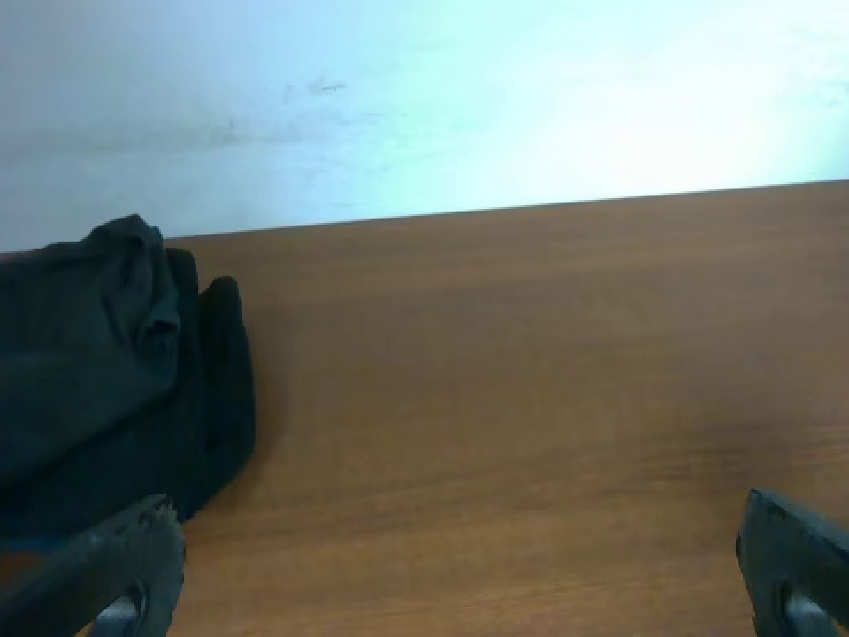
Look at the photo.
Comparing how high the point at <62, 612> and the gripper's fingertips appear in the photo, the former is lower.
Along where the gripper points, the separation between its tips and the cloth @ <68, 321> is 31 centimetres.
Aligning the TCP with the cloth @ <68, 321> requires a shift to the left.
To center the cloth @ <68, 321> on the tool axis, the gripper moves 29 centimetres left and 11 centimetres down.
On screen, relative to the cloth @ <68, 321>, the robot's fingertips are lower.
